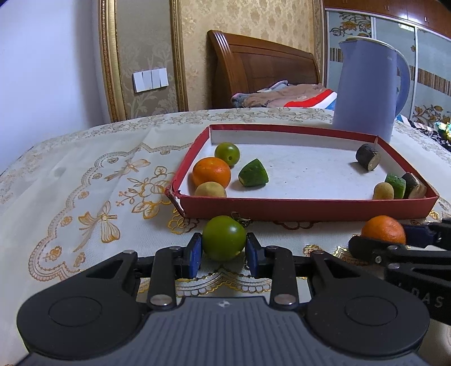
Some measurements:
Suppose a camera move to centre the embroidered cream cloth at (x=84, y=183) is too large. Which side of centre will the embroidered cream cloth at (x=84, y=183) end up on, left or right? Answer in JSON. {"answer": "right"}
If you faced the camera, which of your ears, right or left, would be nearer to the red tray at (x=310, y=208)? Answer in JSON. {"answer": "left"}
